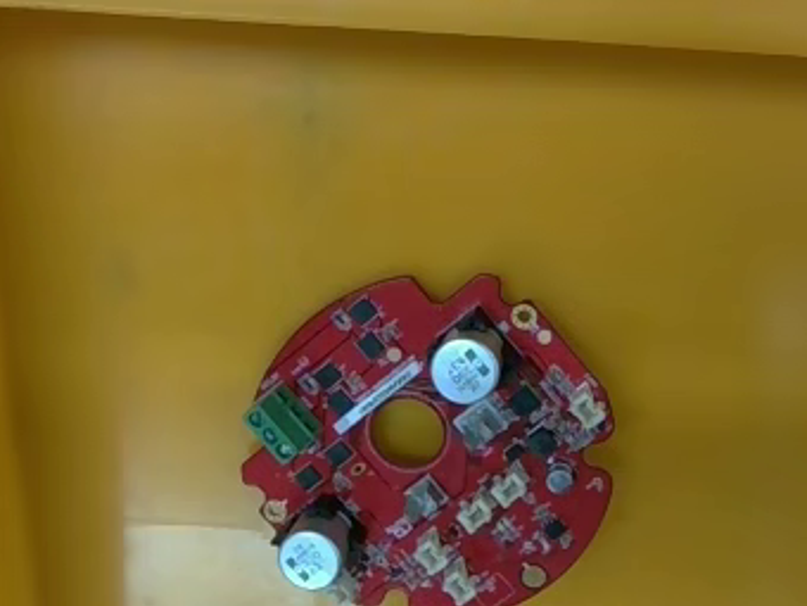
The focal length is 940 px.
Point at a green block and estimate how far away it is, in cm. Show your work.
Location: (278, 421)
Endpoints: (261, 397), (305, 450)
Size in the image = √((305 − 261)² + (450 − 397)²) = 69 px
Actual size ≈ 1.7 cm
Depth = focal length × actual size / size in the image = 940 × 1.7 / 69 = 23.2 cm
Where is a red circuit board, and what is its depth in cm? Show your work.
Location: (542, 414)
Endpoints: (295, 334), (572, 562)
Size in the image = √((572 − 295)² + (562 − 334)²) = 359 px
Actual size ≈ 9.3 cm
Depth = focal length × actual size / size in the image = 940 × 9.3 / 359 = 24.4 cm
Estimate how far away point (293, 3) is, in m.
0.146
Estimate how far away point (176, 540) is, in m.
0.255
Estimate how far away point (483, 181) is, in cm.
22.2
